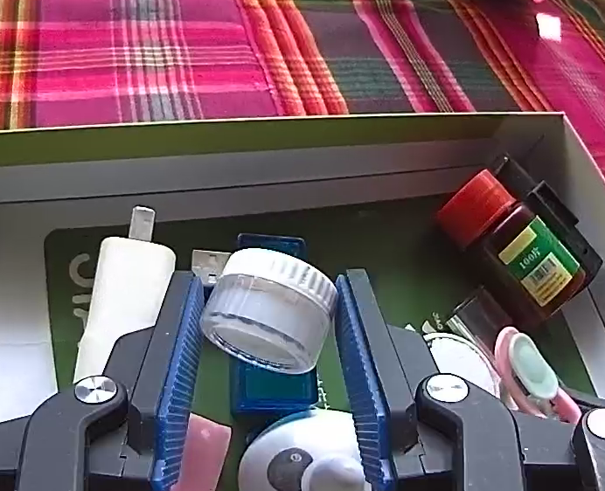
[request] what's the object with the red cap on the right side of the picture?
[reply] It's a dark brown bottle with a green and yellow label.
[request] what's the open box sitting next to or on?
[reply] It's on or right beside a colourful plaid cloth.
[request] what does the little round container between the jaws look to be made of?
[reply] It looks like clear plastic with a white plastic lid.
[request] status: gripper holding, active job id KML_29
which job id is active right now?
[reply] KML_29
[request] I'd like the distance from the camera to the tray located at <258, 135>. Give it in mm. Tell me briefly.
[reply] About 166 mm from the camera.
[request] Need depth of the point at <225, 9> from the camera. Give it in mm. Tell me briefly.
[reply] Depth: 240 mm.
